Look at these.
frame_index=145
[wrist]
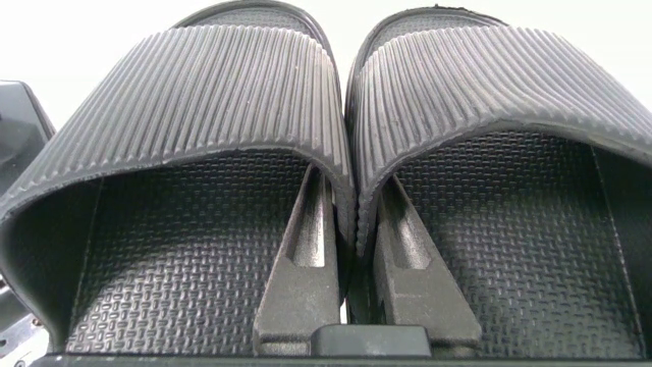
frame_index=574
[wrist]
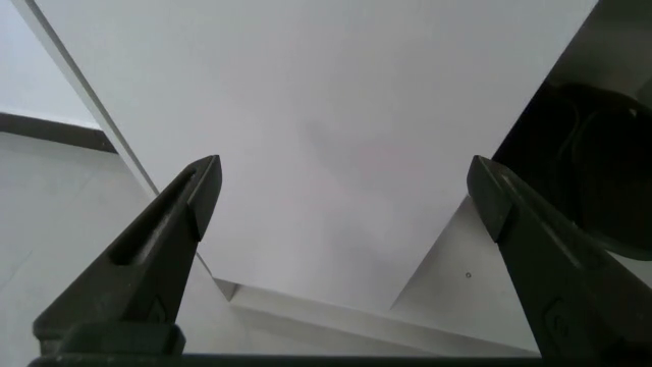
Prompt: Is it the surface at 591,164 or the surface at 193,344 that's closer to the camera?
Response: the surface at 591,164

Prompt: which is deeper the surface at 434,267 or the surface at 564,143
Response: the surface at 434,267

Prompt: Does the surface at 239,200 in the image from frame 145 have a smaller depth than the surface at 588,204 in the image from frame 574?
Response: yes

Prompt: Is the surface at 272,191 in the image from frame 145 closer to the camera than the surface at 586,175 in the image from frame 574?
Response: yes

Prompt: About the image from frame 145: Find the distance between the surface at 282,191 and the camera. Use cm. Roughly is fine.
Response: 11 centimetres

